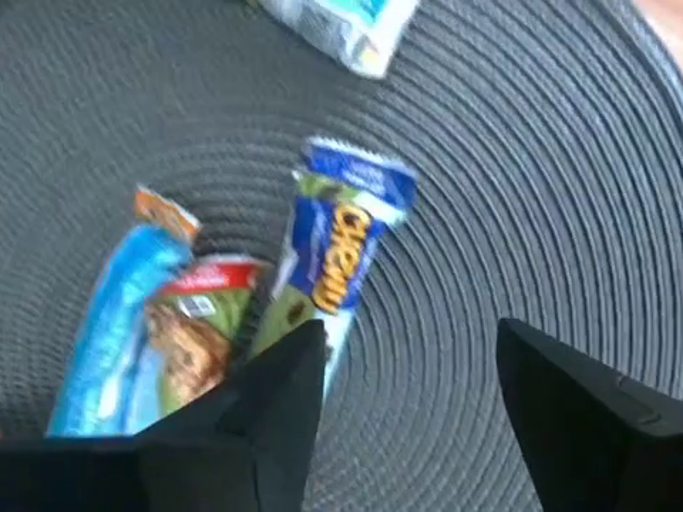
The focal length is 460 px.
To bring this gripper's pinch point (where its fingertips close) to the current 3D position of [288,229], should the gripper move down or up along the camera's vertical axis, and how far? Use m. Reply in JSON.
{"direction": "up", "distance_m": 0.028}

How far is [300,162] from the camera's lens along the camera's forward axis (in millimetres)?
158

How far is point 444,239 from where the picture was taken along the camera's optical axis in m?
0.16

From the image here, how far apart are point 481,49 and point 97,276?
15.6 centimetres

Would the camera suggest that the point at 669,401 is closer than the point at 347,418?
Yes

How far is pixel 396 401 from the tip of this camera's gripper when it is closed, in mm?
69

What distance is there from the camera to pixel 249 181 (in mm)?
162

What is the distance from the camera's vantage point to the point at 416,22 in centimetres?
15.2

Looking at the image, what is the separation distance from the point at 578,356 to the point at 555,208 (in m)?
0.09

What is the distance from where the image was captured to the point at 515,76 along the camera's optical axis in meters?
0.15

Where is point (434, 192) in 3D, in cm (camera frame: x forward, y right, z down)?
(15.8, 3.2, -2.2)

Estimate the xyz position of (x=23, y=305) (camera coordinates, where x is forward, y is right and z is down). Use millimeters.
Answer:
(173, -116, 18)

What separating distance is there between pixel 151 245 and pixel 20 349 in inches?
2.79

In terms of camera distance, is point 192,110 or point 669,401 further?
point 192,110

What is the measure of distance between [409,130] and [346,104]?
23 millimetres

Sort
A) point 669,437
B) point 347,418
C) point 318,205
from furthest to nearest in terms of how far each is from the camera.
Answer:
point 347,418 → point 318,205 → point 669,437

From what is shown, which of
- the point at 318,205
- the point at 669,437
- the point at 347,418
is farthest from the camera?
the point at 347,418

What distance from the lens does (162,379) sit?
149mm

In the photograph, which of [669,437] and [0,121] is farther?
[0,121]

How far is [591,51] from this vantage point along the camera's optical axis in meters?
0.15

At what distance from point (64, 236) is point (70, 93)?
50 millimetres

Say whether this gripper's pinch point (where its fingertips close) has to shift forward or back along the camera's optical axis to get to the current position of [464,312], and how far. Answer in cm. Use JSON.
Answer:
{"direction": "forward", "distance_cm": 5.4}

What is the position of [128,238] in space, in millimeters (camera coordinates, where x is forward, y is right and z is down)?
(161, -72, -6)

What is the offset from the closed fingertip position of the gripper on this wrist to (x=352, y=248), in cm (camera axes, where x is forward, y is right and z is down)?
(3.7, -1.3, -2.2)

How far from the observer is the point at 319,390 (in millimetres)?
95

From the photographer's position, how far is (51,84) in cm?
16.3

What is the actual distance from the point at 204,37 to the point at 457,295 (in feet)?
0.41
